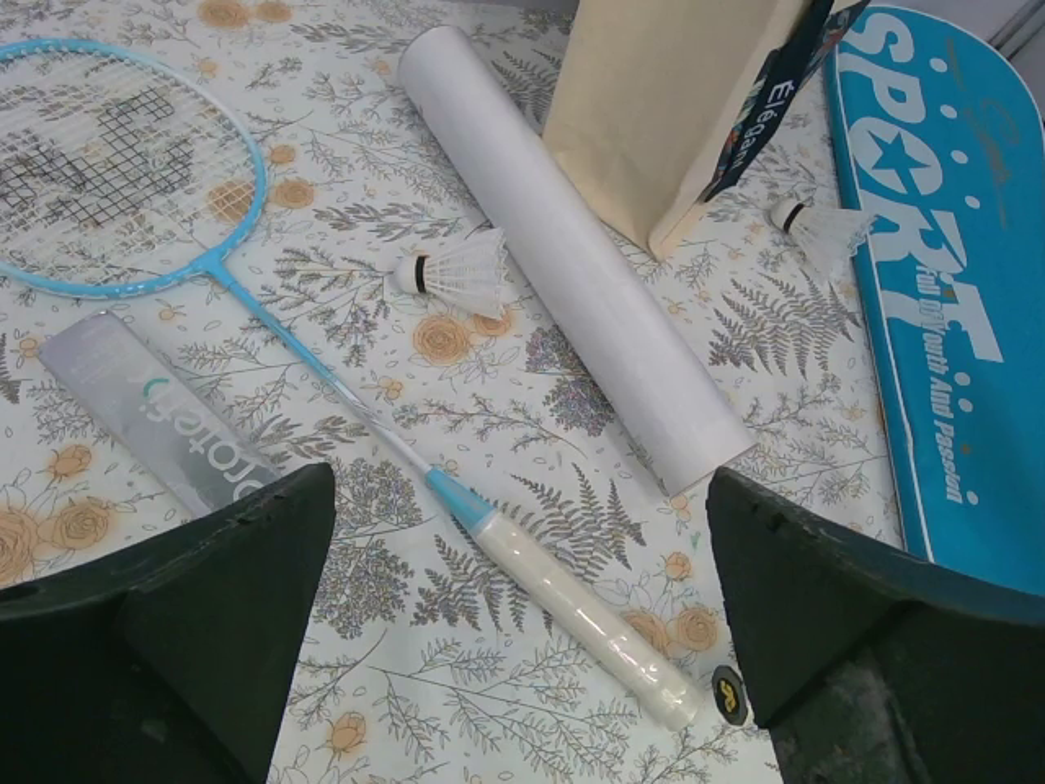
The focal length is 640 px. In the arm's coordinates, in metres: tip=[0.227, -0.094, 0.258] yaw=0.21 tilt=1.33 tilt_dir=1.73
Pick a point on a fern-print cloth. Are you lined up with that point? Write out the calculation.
Fern-print cloth: pixel (433, 678)
Going straight down, the gripper lands at: (431, 615)
Gap right in the picture ≈ 0.004 m
Gap up in the picture ≈ -0.035 m
Picture right, in the arm's axes = (cos(yaw), sin(yaw)) = (cos(0.21), sin(0.21)) = (0.978, 0.208)
Picture up, in the arm's axes = (-sin(yaw), cos(yaw)) = (-0.208, 0.978)
Move = gap right × picture right + gap up × picture up = 0.004 × (0.978, 0.208) + (-0.035) × (-0.208, 0.978) = (0.011, -0.033) m
Goal = tip + move = (0.227, -0.094) + (0.011, -0.033) = (0.238, -0.127) m
Distance to move = √(0.011² + (-0.033)²) = 0.035 m
Lined up (within 0.02 m)? 0.035 ≥ 0.02, so no
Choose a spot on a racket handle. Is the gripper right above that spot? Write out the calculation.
Racket handle: pixel (665, 693)
Going straight down, the gripper lands at: (431, 615)
Gap right in the picture ≈ 0.131 m
Gap up in the picture ≈ -0.040 m
Picture right, in the arm's axes = (cos(yaw), sin(yaw)) = (cos(0.21), sin(0.21)) = (0.978, 0.208)
Picture up, in the arm's axes = (-sin(yaw), cos(yaw)) = (-0.208, 0.978)
Move = gap right × picture right + gap up × picture up = 0.131 × (0.978, 0.208) + (-0.040) × (-0.208, 0.978) = (0.136, -0.012) m
Goal = tip + move = (0.227, -0.094) + (0.136, -0.012) = (0.363, -0.106) m
Distance to move = √(0.136² + (-0.012)²) = 0.137 m
Lined up (within 0.02 m)? 0.137 ≥ 0.02, so no
